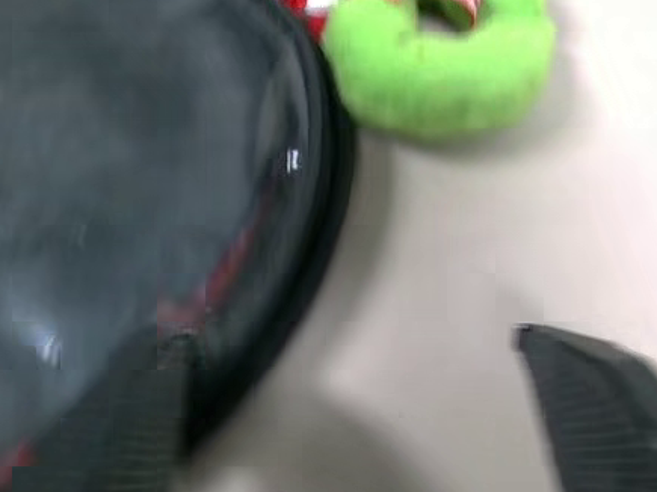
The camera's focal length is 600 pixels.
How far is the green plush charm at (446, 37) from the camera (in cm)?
14.2
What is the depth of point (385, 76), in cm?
13.9
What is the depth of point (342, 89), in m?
0.147
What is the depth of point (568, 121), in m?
0.150
